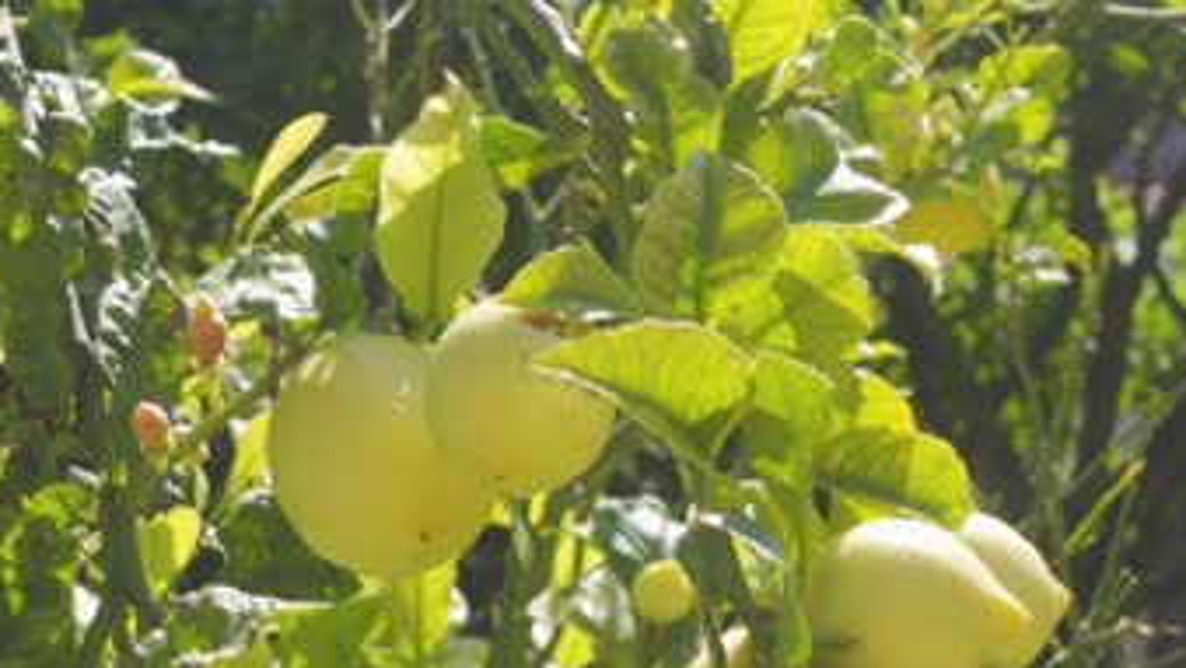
Seen from the camera, the ripe lemon at column 369, row 459 lies at a depth of 1.4 meters.
